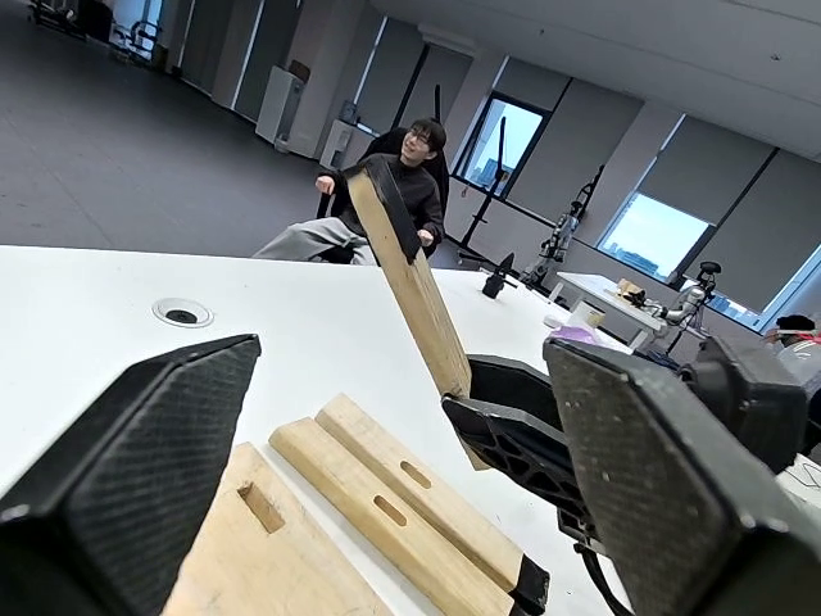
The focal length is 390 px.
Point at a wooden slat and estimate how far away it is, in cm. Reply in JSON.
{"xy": [420, 552], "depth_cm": 28.0}
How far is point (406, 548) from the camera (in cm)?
27.8
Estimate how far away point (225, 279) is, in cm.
52.7
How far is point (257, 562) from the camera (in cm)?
21.9
